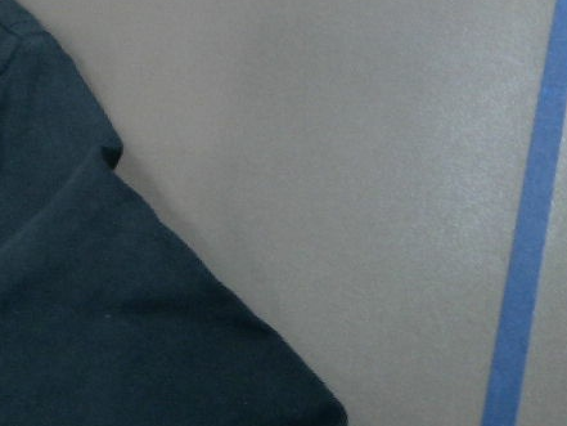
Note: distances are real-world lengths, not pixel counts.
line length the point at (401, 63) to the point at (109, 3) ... 12.2 centimeters
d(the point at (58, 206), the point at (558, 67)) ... 18.9 centimeters
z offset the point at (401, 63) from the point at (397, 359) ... 3.7 centimeters
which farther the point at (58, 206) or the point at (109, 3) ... The point at (109, 3)
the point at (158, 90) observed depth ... 22.9 centimeters
